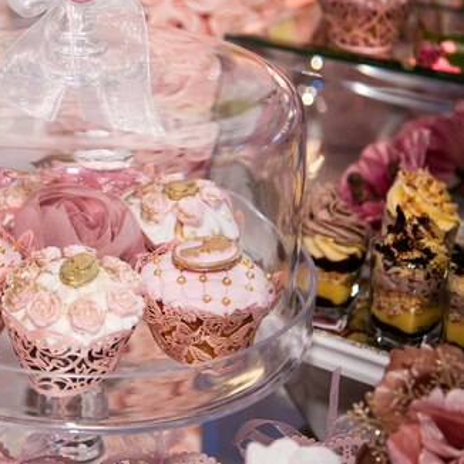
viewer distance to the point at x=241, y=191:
106cm
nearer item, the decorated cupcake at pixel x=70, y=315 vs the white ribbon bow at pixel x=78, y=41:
the decorated cupcake
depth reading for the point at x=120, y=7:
102cm
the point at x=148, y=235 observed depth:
98cm
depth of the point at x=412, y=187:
105cm
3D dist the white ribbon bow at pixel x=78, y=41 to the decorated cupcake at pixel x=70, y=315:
22cm
